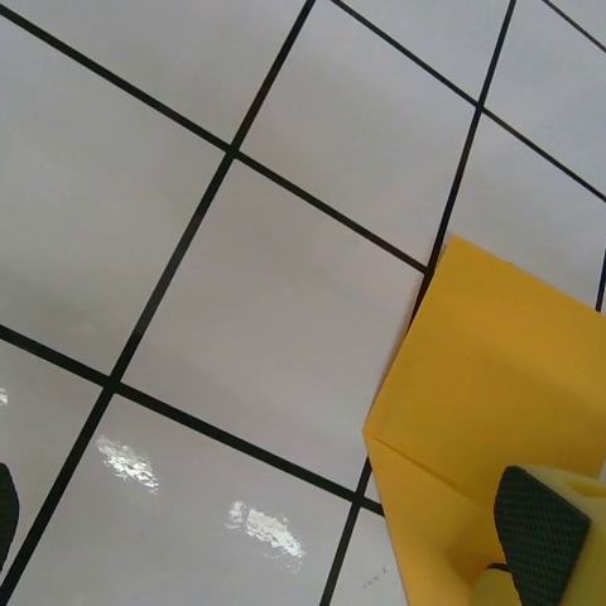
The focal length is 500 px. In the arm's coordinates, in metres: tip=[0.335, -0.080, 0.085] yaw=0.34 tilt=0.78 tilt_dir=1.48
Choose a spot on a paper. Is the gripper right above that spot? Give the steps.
Paper: at (504, 366)
Going straight down, the gripper lands at: (165, 461)
Error right in the image ≈ 0.148 m
Error up in the image ≈ 0.036 m
Image right, in the arm's axes = (cos(yaw), sin(yaw)) = (cos(0.34), sin(0.34)) = (0.943, 0.333)
Image up, in the arm's axes = (-sin(yaw), cos(yaw)) = (-0.333, 0.943)
Move = error right * image right + error up * image up = 0.148 * (0.943, 0.333) + 0.036 * (-0.333, 0.943) = (0.128, 0.083) m
Target = tip + move = (0.335, -0.080) + (0.128, 0.083) = (0.463, 0.003) m
Distance to move = sqrt(0.128^2 + 0.083^2) = 0.153 m
Lined up (within 0.02 m)? 0.153 >= 0.02, so no
